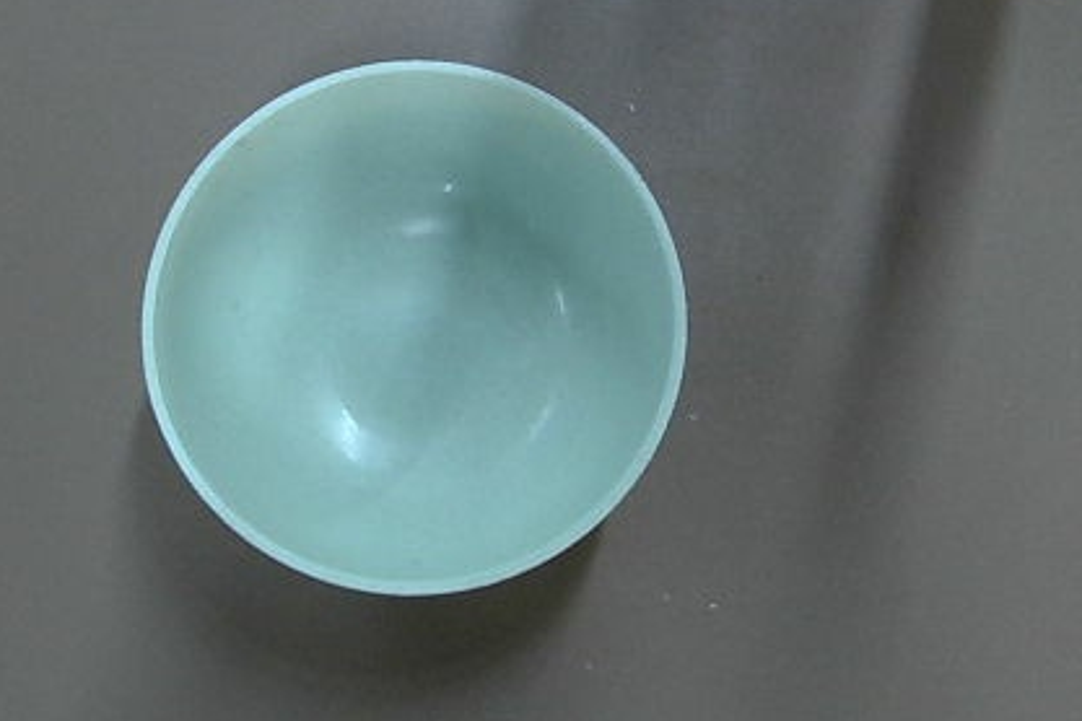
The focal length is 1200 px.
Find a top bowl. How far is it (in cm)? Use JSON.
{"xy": [419, 296], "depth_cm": 35.1}
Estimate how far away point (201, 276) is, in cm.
31.9
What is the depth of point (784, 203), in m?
0.361
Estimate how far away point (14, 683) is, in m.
0.332
